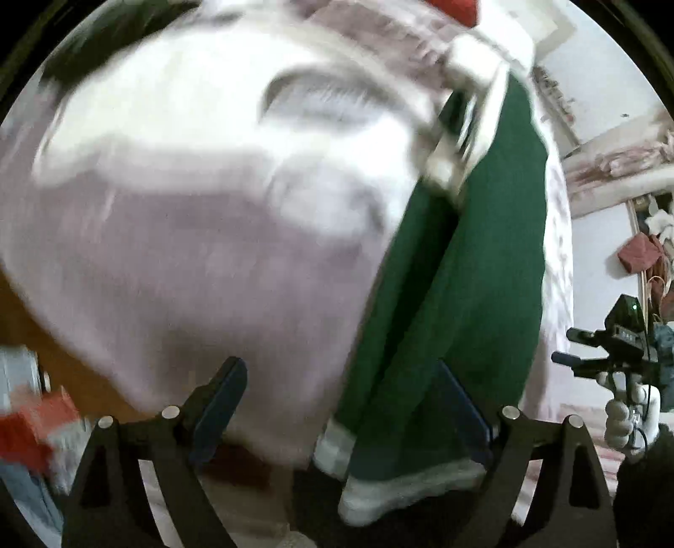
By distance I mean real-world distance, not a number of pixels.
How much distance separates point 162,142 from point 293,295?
0.754ft

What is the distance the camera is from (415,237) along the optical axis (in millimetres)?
271

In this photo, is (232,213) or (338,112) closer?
(232,213)

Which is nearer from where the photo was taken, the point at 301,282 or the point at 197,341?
the point at 197,341

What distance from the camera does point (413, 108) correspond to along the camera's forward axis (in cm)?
32.7

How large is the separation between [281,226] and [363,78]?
0.272 metres

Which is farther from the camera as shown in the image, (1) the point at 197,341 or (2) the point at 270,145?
(2) the point at 270,145

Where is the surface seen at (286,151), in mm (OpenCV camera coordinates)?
(-56, -145, 251)

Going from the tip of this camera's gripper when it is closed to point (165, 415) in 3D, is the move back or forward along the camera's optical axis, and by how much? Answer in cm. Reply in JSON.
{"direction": "back", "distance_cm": 6.5}

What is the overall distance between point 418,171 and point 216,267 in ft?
0.896

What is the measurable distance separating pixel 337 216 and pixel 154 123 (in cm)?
25.3

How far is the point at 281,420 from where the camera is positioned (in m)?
0.223

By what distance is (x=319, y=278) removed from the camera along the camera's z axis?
250 mm

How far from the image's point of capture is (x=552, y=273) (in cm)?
40.8

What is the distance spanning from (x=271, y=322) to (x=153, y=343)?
118 millimetres

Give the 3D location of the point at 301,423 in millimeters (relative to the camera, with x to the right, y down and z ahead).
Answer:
(-36, 139, 228)

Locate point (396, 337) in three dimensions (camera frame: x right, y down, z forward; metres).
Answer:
(0.059, 0.054, 0.249)

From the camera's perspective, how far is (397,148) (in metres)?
0.304

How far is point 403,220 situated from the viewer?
0.282 meters

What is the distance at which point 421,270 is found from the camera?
0.865ft

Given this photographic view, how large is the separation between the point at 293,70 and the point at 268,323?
0.338 meters

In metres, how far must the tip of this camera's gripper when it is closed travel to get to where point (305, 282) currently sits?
0.124

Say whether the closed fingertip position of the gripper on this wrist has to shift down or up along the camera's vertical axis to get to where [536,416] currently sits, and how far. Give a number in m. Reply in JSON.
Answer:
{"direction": "down", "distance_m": 0.249}

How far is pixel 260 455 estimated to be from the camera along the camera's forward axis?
21.1cm

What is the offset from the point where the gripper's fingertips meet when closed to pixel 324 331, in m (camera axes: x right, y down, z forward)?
(-0.012, 0.011, 0.114)
